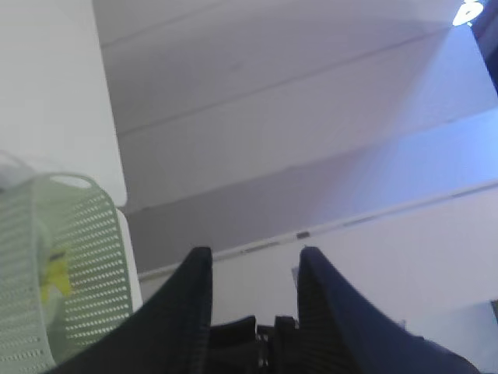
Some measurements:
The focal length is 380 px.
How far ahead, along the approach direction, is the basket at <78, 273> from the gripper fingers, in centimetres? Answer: 31.7 centimetres.
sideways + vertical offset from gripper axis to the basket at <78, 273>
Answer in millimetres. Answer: 226 millimetres to the left, 225 millimetres down.
